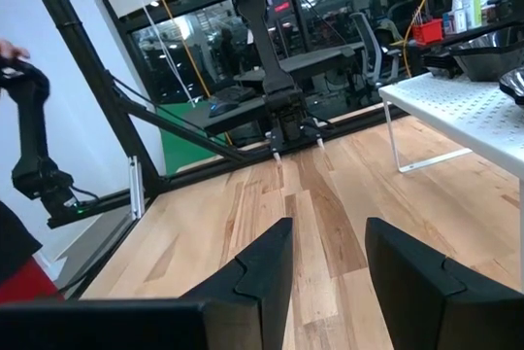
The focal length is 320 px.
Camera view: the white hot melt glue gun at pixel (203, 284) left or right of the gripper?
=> I can't spot any white hot melt glue gun.
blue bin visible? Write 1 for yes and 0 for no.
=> 0
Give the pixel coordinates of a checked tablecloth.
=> No checked tablecloth in view, so I can't say.
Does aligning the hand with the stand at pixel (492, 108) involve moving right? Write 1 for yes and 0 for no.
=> 1
